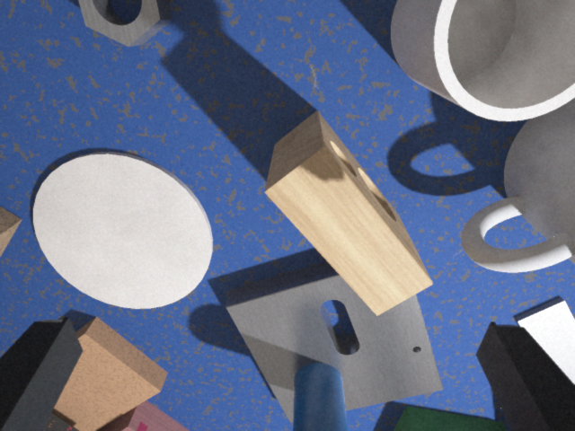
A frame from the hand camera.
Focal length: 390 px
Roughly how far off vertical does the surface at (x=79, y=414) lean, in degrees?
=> 90
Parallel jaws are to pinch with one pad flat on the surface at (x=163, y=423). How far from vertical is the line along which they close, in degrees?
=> 90
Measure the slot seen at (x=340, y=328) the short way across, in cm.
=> 1.5
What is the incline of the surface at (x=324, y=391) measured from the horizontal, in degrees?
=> 90
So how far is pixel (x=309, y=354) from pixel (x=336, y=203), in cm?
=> 13.3
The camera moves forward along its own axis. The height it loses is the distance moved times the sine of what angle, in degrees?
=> 63
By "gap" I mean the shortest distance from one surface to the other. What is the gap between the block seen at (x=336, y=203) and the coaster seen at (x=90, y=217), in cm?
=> 5.4
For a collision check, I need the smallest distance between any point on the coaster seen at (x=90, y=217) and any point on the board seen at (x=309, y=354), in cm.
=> 1.9
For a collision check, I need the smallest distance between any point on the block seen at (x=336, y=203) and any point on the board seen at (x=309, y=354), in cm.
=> 0.6
